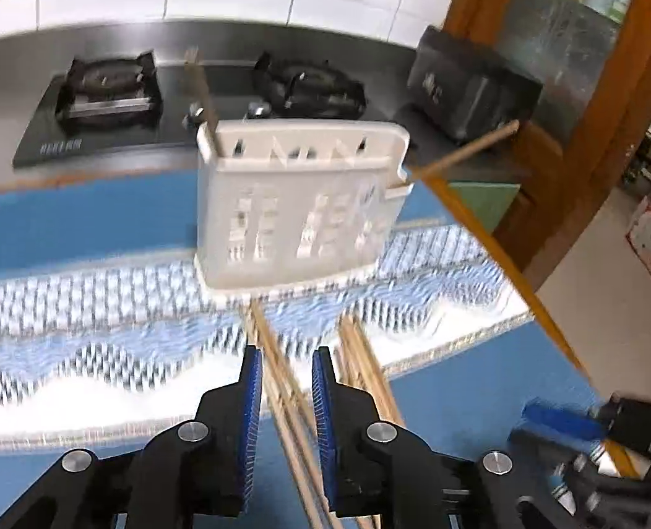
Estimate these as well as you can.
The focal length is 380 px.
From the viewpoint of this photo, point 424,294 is 0.408m away.
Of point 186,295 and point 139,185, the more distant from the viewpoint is point 139,185.
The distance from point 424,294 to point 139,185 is 0.364m.
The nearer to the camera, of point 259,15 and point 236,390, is point 236,390.
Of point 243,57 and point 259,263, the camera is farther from point 243,57.
